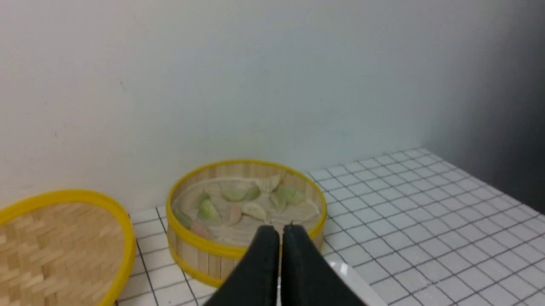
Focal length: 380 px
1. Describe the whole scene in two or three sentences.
Two round woven baskets with yellow rims sit on a white tiled surface in front of a plain grey wall. The one nearer the middle holds small green, pinkish and cream pieces that look like dumplings, while the one at the left edge is only partly in view. Dark gripper parts reach in from the bottom of the photo.
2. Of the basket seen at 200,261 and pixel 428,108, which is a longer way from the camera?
pixel 428,108
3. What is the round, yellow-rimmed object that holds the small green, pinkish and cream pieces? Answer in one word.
Basket
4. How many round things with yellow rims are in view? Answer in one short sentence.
There are two round things with yellow rims.
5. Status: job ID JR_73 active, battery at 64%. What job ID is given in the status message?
JR_73
